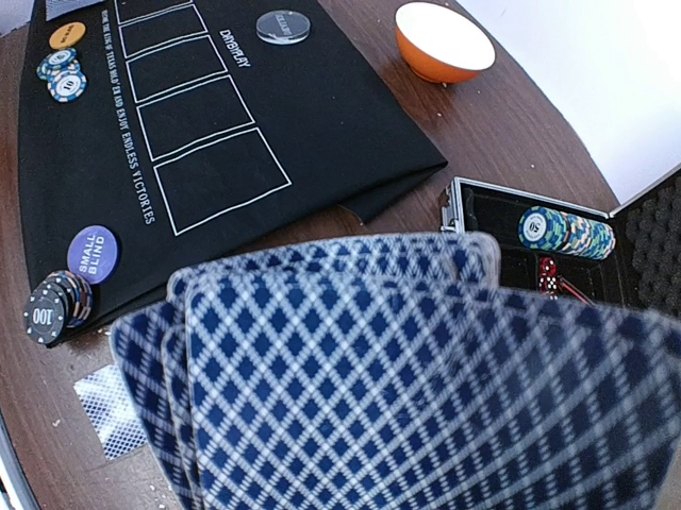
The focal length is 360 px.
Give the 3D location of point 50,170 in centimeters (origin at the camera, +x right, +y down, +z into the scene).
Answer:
(-26.0, -7.2, 23.9)

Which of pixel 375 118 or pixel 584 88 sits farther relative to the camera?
pixel 584 88

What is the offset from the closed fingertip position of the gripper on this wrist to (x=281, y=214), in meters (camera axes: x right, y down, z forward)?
(-0.048, -0.082, 0.168)

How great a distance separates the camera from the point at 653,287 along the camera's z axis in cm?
26.6

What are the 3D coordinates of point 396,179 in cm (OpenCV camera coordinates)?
(4.2, -6.0, 29.1)

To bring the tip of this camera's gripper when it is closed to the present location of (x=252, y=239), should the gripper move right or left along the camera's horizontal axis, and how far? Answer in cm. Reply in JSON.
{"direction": "left", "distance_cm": 6.8}

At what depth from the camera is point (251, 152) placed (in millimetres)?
280

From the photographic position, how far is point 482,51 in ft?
1.141

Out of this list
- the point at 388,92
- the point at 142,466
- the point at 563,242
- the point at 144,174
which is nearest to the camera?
the point at 142,466

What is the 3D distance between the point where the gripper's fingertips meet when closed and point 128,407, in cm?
19.8

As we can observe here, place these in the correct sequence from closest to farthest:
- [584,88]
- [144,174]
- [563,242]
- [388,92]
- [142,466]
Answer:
[142,466] < [144,174] < [563,242] < [388,92] < [584,88]

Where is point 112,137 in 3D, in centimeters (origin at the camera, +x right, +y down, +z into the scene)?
(-20.7, -10.1, 26.3)

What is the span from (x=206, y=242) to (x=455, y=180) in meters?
0.202

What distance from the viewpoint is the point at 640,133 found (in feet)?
1.105

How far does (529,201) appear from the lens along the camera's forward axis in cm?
30.6

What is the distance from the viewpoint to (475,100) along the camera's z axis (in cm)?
38.0

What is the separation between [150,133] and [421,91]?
279 millimetres

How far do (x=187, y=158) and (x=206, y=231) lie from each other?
2.78 inches

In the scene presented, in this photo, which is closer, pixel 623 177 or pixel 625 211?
pixel 625 211

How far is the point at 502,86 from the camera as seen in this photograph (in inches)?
16.00

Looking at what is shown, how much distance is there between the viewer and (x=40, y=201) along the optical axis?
0.750ft

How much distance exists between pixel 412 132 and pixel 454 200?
0.255 ft

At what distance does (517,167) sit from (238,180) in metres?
0.287

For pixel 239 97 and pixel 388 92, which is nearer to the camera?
pixel 239 97

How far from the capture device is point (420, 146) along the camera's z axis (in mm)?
307

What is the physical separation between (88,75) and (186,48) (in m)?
0.111

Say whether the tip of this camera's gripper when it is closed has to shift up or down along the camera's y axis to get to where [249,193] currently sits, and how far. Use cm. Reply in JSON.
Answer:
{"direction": "up", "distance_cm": 9.9}
